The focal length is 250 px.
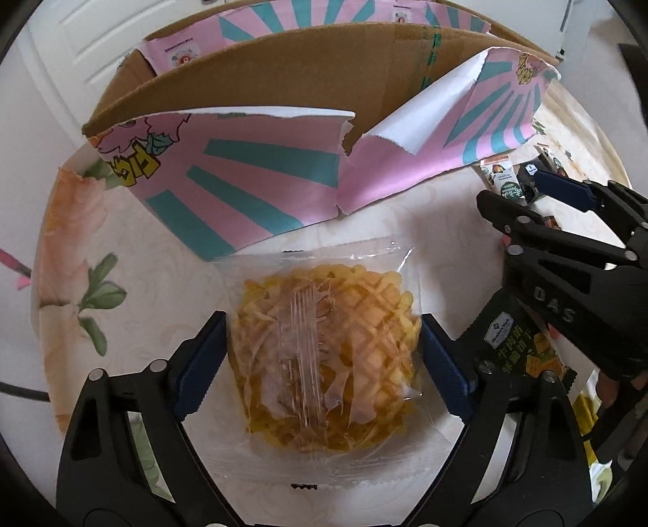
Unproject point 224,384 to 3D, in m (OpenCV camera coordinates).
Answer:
(-0.050, 0.069, 0.103)

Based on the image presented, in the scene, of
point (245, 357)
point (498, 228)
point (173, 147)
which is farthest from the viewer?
point (498, 228)

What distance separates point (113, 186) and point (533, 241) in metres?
0.311

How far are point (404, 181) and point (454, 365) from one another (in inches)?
4.13

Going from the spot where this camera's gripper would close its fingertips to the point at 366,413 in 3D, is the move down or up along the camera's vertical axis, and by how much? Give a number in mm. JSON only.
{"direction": "down", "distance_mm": 27}

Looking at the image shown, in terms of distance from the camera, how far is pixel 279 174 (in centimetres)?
9.6

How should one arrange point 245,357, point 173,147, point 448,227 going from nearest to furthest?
point 173,147 → point 245,357 → point 448,227

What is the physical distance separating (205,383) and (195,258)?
0.078m

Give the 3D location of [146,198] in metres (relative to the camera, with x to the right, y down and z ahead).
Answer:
(-0.066, -0.018, 0.074)

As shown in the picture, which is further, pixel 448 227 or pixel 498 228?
pixel 448 227

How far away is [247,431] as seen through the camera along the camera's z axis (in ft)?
0.304

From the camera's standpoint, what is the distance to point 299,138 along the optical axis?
8.1cm

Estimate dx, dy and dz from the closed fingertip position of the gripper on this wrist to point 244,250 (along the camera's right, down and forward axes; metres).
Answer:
(-0.044, -0.033, 0.004)

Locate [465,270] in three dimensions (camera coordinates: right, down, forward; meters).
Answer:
(0.079, 0.014, 0.124)

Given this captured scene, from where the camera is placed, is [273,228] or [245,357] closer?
[245,357]

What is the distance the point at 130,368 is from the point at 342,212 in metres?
0.163

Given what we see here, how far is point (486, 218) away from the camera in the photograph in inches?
5.02

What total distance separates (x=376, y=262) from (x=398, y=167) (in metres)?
0.053

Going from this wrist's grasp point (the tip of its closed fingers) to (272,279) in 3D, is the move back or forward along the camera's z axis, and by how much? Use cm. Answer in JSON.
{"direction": "back", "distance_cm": 2.0}

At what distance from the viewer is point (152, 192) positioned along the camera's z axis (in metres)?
0.074

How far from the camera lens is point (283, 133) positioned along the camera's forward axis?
76mm

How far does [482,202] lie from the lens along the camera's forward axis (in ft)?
0.420

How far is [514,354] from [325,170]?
134 millimetres

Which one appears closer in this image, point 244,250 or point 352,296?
point 352,296

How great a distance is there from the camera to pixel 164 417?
4.6 cm

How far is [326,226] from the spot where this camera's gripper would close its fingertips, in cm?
4.7

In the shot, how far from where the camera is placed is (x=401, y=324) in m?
0.094
